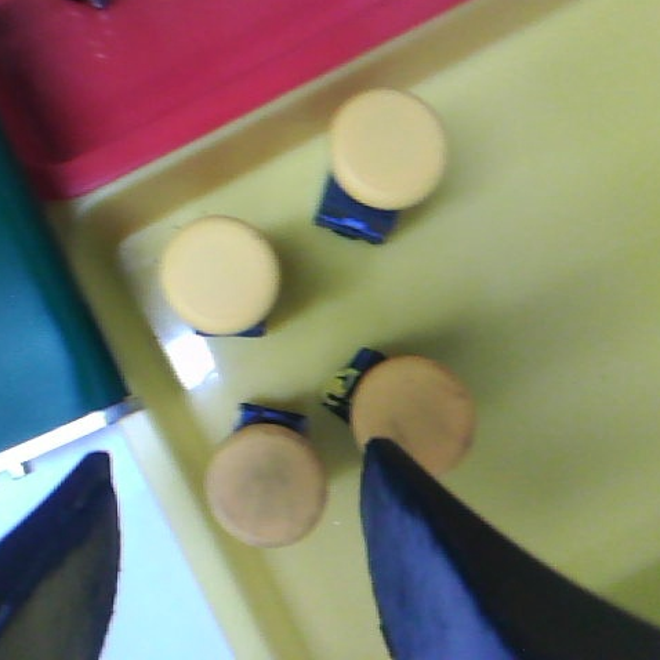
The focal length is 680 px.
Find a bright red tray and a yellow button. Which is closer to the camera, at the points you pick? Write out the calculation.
Bright red tray: at (97, 93), depth ≈ 29.9 cm
Yellow button: at (385, 136), depth ≈ 21.8 cm
Comparison: 21.8 < 29.9
Closer: yellow button
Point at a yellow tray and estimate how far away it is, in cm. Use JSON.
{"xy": [530, 276], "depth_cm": 28.9}
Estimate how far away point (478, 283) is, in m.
0.290
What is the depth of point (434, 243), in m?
0.292
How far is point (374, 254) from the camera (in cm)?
29.3
